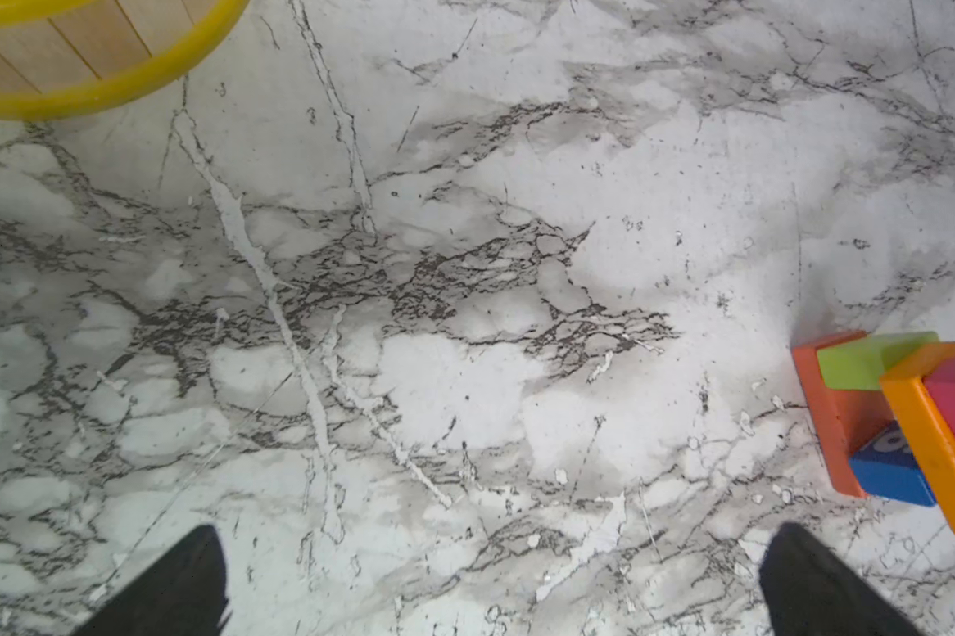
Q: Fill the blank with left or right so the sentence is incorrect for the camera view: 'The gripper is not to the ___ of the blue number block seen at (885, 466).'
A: Left
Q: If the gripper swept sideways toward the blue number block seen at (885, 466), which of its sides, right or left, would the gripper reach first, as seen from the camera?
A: Left
